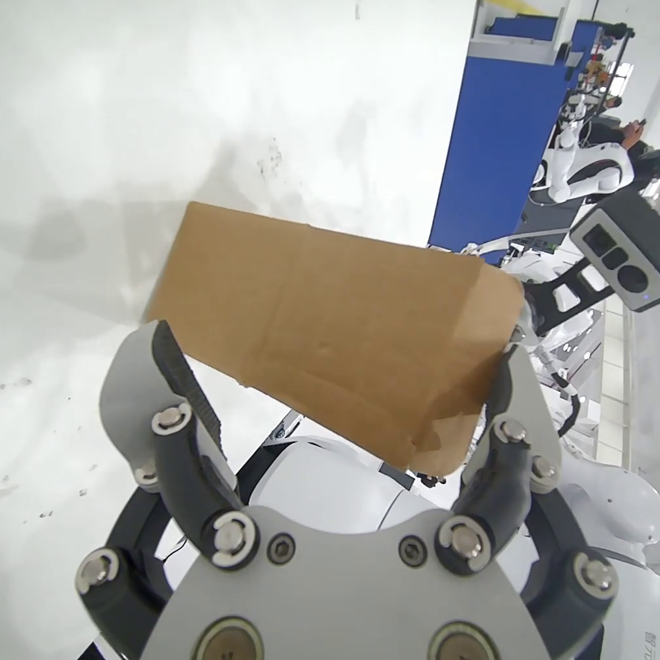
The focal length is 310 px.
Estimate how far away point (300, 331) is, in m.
0.132
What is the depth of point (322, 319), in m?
0.128
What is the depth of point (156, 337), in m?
0.091
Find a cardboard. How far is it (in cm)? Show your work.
Pixel: (382, 341)
Opposite edges: (296, 409), (361, 237)
Apparent size = √((361 - 296)² + (409 - 237)²) = 184 px
Real size ≈ 7.5 cm
Distance = focal length × real size / apparent size = 310 × 7.5 / 184 = 12.6 cm
